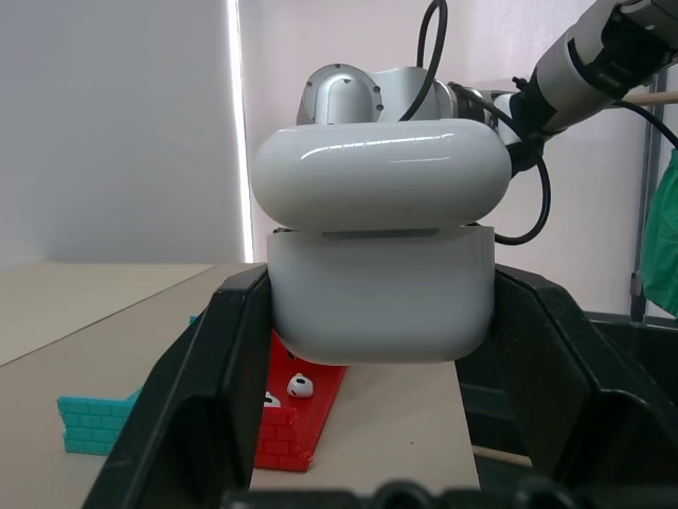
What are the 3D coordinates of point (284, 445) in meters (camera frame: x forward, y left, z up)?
(0.208, 0.027, -0.095)

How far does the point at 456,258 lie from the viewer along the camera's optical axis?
84 mm

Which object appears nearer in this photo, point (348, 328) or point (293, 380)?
point (348, 328)

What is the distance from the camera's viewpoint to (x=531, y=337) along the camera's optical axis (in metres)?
0.07

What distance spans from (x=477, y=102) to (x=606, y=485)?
30.6 centimetres

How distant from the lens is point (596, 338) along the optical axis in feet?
0.21

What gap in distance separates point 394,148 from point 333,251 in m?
0.02

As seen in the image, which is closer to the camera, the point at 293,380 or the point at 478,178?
the point at 478,178

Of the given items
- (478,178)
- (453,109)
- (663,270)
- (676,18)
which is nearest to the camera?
(478,178)

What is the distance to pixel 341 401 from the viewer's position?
0.897 feet

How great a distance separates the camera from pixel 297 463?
0.21m

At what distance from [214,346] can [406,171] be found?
0.04 metres

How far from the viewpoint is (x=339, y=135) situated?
78 millimetres

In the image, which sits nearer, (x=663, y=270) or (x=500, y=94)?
(x=500, y=94)

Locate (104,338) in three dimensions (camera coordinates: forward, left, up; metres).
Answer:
(0.409, 0.232, -0.081)

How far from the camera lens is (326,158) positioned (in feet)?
0.25

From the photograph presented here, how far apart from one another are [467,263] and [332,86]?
0.22 metres

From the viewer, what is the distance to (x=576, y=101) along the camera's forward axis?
0.930ft

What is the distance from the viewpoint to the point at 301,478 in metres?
0.20

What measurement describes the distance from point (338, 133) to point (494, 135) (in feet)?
0.10

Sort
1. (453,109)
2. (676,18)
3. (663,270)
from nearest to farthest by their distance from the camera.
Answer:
1. (676,18)
2. (453,109)
3. (663,270)

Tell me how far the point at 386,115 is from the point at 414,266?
0.738 ft

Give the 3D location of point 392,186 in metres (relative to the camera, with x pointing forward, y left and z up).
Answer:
(0.076, -0.010, 0.013)
